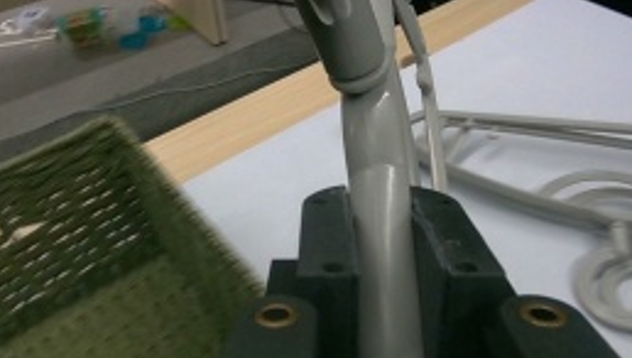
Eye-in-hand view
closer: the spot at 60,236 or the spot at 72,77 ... spot at 60,236
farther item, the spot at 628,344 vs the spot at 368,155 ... spot at 628,344
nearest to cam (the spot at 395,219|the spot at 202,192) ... spot at 395,219
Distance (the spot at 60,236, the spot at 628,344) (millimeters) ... 384
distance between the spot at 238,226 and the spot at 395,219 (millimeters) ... 346
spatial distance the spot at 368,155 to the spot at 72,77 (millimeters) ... 1987
